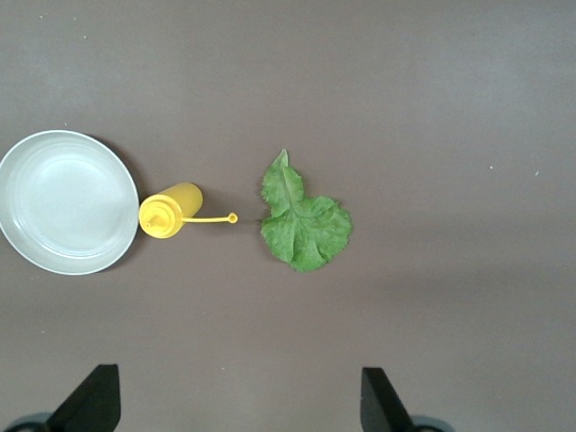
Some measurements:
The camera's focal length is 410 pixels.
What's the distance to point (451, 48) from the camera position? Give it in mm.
around 546 mm
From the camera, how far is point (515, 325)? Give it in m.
around 0.627 m
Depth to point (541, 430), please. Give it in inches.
around 26.2 in
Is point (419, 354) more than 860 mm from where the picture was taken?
nope
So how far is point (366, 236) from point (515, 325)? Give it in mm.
around 271 mm
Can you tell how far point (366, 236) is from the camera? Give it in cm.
around 59.2 cm
